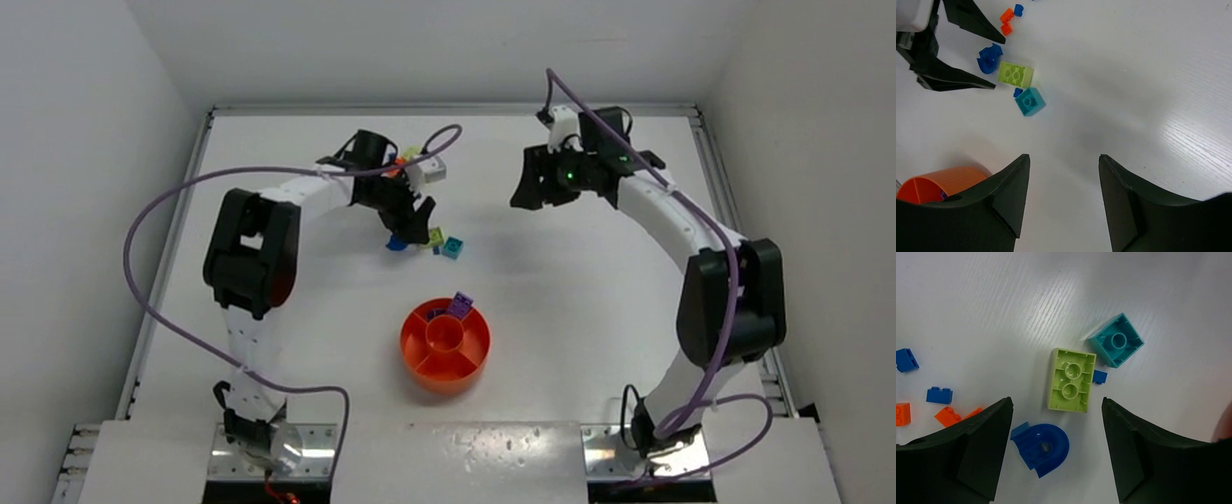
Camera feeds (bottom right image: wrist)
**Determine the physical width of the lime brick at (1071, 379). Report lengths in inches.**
1.3 in

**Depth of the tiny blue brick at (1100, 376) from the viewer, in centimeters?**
18.0 cm

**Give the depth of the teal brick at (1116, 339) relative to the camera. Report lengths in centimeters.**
17.0 cm

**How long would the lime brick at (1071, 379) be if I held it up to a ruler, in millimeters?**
47 mm

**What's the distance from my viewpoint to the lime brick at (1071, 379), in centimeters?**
16.3 cm

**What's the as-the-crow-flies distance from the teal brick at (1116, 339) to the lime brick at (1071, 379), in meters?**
0.050 m

